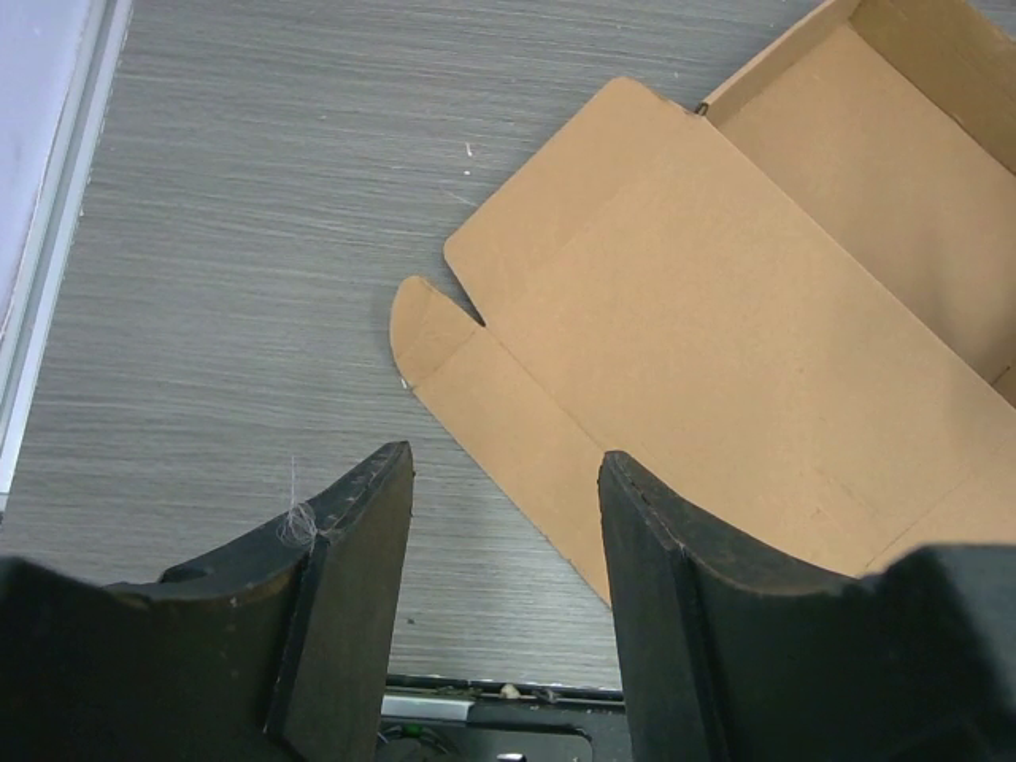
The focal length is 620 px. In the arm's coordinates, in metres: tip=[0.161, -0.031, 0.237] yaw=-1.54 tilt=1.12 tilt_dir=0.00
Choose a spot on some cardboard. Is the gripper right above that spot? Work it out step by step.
Cardboard: at (686, 313)
Going straight down, the gripper lands at: (476, 503)
Offset right in the image ≈ 0.120 m
Offset up in the image ≈ 0.110 m
Image right, in the arm's axes = (cos(yaw), sin(yaw)) = (cos(-1.54), sin(-1.54)) = (0.031, -1.000)
Image up, in the arm's axes = (-sin(yaw), cos(yaw)) = (1.000, 0.031)
Move = offset right · image right + offset up · image up = 0.120 · (0.031, -1.000) + 0.110 · (1.000, 0.031) = (0.114, -0.117) m
New position = tip + move = (0.161, -0.031) + (0.114, -0.117) = (0.275, -0.148) m
Length of the move = √(0.114² + (-0.117)²) = 0.163 m
Lined up (within 0.02 m)? 0.163 ≥ 0.02, so no
